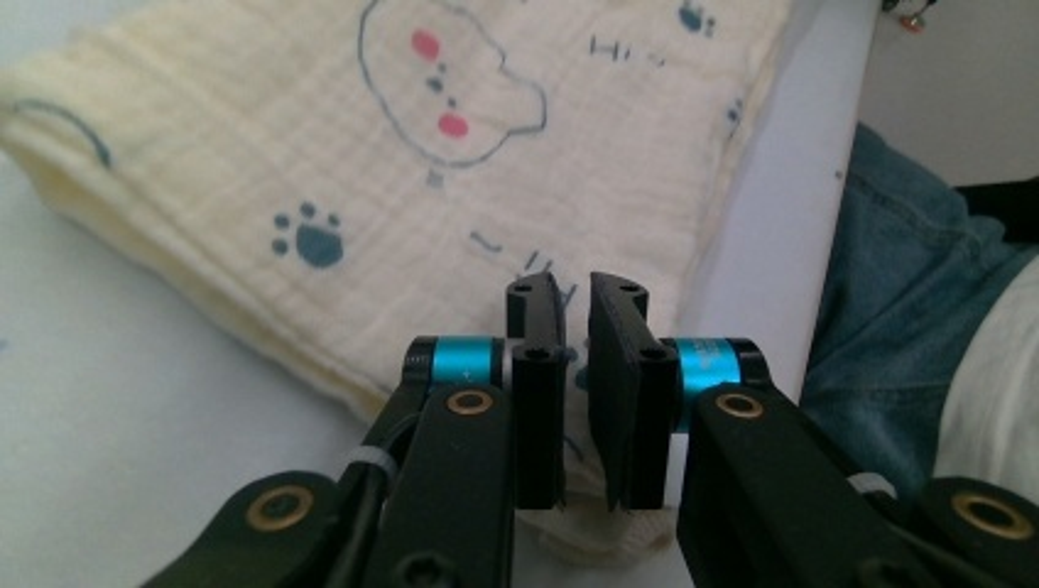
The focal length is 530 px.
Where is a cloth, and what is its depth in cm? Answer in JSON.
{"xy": [268, 202], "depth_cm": 10.5}
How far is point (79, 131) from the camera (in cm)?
10.7
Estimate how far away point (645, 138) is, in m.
0.163
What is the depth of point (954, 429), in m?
0.209
